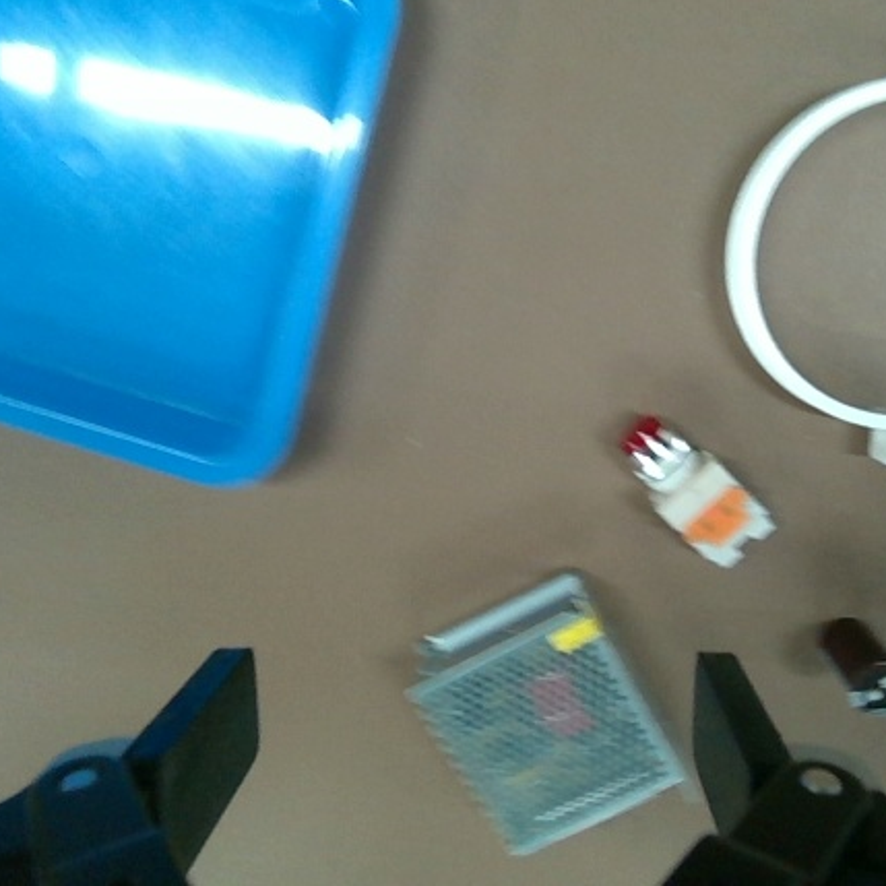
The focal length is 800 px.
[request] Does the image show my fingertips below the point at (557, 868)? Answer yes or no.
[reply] no
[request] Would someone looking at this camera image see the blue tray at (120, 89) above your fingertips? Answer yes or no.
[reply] yes
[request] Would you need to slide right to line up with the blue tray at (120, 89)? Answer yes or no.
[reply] no
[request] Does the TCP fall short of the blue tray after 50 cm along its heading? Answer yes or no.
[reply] no
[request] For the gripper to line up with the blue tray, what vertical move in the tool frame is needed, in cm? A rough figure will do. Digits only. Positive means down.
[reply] -19
